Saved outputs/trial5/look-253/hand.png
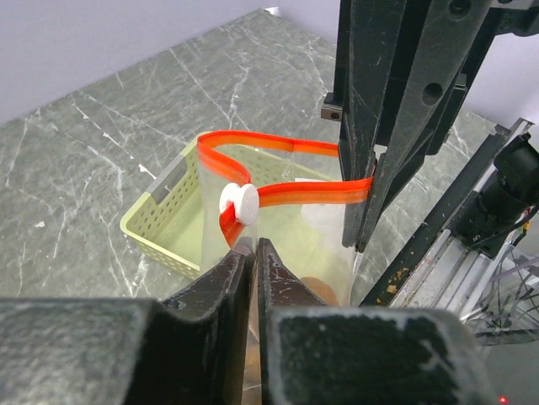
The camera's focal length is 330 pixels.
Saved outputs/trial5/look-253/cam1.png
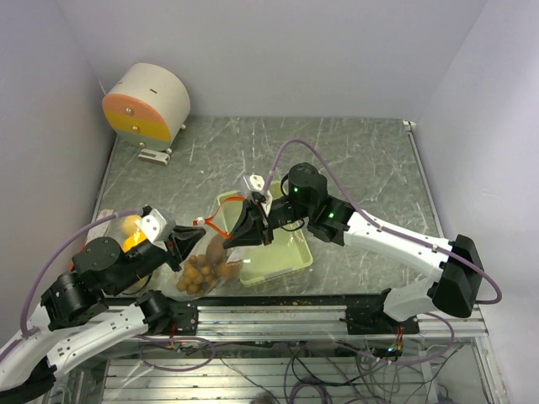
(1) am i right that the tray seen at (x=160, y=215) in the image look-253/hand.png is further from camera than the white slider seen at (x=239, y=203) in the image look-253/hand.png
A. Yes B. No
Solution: A. Yes
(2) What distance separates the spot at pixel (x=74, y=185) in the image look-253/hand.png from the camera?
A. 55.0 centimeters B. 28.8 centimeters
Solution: A. 55.0 centimeters
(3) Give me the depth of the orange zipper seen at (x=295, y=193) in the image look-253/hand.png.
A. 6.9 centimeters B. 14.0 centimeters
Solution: B. 14.0 centimeters
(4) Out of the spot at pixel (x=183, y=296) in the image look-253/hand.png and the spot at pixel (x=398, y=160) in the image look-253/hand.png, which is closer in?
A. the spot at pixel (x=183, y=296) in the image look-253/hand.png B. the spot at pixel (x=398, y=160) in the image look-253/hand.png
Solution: A. the spot at pixel (x=183, y=296) in the image look-253/hand.png
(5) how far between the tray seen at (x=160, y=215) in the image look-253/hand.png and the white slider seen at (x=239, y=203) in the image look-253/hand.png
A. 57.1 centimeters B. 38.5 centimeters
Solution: B. 38.5 centimeters
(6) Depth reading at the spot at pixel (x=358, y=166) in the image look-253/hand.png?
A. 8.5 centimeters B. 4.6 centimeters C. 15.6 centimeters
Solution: C. 15.6 centimeters
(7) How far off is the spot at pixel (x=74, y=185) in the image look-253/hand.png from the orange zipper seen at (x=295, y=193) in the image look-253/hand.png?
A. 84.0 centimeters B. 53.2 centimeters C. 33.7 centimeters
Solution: B. 53.2 centimeters
